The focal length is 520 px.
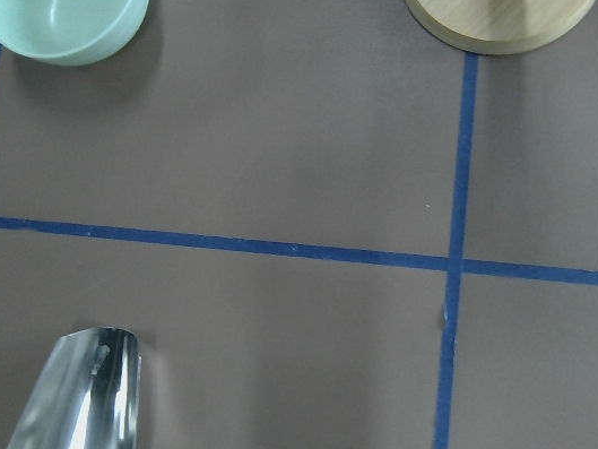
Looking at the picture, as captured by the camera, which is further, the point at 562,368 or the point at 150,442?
the point at 150,442

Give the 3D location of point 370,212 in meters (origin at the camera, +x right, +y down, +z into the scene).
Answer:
(0.054, -0.009, 0.394)

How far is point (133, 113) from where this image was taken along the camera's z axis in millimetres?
436

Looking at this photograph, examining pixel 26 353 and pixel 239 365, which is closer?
pixel 239 365

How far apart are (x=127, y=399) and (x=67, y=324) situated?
82mm

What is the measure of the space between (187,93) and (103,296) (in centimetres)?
17.8

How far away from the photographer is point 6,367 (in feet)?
1.409

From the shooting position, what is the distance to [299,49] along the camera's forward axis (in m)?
0.418

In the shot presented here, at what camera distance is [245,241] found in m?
0.408

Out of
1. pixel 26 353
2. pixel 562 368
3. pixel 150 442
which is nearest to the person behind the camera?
pixel 562 368

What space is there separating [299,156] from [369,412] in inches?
7.86

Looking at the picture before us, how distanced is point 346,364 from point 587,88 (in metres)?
0.269

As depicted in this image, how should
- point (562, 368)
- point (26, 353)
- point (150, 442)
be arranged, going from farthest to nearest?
1. point (26, 353)
2. point (150, 442)
3. point (562, 368)

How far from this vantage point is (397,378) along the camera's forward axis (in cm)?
37.6

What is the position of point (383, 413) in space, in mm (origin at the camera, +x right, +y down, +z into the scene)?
(62, 138, 375)

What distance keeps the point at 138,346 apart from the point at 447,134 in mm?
290

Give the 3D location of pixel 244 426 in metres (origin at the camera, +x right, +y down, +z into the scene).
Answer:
(-0.041, 0.153, 0.391)

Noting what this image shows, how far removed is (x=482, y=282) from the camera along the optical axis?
1.227 ft

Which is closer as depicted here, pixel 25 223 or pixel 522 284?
pixel 522 284

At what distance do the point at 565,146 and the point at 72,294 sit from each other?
0.397 meters

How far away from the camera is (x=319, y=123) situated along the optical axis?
408 mm

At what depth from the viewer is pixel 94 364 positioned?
393 millimetres

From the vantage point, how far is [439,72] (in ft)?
1.303
